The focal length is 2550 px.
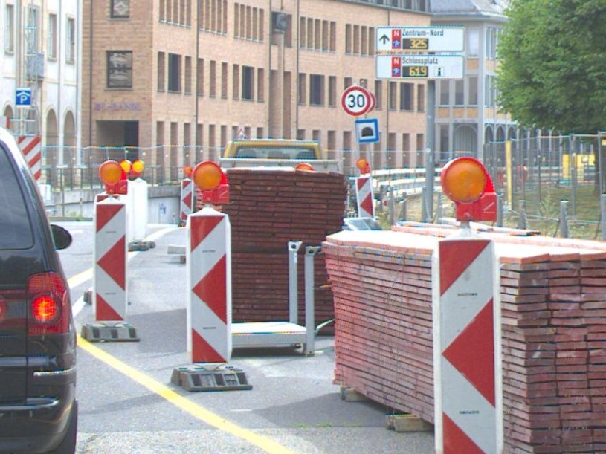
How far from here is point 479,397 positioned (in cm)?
1127

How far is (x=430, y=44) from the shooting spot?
5167cm

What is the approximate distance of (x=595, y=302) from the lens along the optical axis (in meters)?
11.9

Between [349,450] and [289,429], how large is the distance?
4.21 ft

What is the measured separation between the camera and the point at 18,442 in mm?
9936

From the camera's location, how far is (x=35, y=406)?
9855 mm

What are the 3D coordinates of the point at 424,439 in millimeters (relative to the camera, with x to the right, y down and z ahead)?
(666, 1162, 14034)

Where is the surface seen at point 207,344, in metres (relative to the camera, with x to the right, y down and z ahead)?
(-0.65, 0.79, 17.34)

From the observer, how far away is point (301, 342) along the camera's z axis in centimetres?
1993

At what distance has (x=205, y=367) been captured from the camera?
57.2 ft

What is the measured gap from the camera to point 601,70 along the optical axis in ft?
228

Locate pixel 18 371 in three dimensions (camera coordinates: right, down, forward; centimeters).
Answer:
(-111, 56, 996)

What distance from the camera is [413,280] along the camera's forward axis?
1490 centimetres
